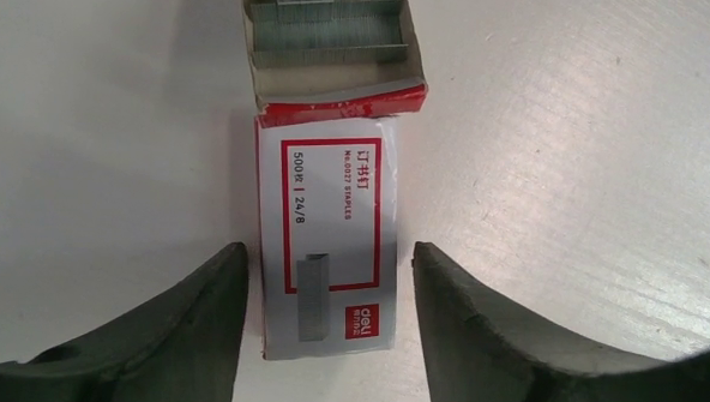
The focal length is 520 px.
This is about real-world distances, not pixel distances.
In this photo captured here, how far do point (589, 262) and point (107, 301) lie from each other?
15.0 centimetres

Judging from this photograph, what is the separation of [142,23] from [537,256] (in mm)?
135

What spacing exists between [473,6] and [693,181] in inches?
3.67

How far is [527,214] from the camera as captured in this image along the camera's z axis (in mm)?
163

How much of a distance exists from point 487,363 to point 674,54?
0.427ft

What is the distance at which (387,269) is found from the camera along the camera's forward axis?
0.478ft

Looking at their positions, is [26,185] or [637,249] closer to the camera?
[26,185]

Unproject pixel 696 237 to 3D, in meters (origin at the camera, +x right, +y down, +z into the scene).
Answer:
(0.113, 0.012, 0.174)

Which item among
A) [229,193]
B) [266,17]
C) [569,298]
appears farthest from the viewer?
[569,298]

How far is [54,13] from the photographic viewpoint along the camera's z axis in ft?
0.426

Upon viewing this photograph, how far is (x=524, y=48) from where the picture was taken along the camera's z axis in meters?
0.151

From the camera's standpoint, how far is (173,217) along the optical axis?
0.478ft

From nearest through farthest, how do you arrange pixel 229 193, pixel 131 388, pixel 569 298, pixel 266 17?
pixel 131 388, pixel 266 17, pixel 229 193, pixel 569 298

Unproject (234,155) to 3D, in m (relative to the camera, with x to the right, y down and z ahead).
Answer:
(-0.034, -0.013, 0.145)

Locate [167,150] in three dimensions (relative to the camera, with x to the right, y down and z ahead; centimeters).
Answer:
(-5.2, -1.4, 14.2)

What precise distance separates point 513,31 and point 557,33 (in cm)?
1.3

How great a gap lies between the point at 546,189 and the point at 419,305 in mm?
57

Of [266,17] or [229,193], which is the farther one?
[229,193]

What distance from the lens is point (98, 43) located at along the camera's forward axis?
133 millimetres

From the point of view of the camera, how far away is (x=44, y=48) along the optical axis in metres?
0.131

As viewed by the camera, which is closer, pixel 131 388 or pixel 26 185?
pixel 131 388

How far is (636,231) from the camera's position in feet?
0.558

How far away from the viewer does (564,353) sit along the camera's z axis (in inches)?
2.85
